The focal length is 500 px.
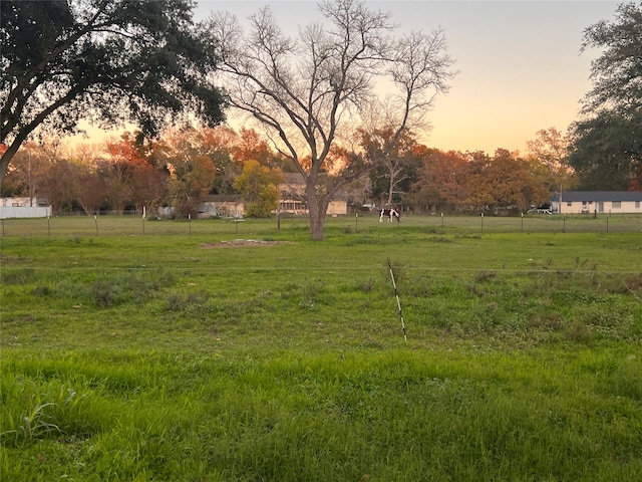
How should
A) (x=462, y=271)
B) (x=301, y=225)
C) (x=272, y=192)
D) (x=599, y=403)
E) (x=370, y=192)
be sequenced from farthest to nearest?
(x=370, y=192)
(x=272, y=192)
(x=301, y=225)
(x=462, y=271)
(x=599, y=403)

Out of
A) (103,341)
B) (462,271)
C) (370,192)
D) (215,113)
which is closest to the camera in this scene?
(103,341)

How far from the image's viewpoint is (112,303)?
9.32m

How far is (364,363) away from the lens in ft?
16.2

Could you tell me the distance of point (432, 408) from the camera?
3.75m

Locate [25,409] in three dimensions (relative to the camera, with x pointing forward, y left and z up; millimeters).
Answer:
(3439, 2024, -1151)

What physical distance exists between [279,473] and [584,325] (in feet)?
18.7

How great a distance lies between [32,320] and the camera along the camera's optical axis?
26.9 ft

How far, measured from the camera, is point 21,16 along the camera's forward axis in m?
13.4

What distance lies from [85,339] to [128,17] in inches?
457

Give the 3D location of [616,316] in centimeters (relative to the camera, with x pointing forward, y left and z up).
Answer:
(755, -444, -114)

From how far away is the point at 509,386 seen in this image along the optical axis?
4.38 m

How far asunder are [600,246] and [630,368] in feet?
66.7

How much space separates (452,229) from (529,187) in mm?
39609

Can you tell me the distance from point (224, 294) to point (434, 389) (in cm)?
664

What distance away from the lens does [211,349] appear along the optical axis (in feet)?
20.1

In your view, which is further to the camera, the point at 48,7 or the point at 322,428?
the point at 48,7

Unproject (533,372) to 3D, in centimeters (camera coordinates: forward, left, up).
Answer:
(480, -203, -125)

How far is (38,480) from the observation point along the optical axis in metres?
2.75

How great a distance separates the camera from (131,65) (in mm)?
15320

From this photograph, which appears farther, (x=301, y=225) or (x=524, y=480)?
(x=301, y=225)

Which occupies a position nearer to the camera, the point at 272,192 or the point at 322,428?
the point at 322,428

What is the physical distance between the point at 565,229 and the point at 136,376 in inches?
1439
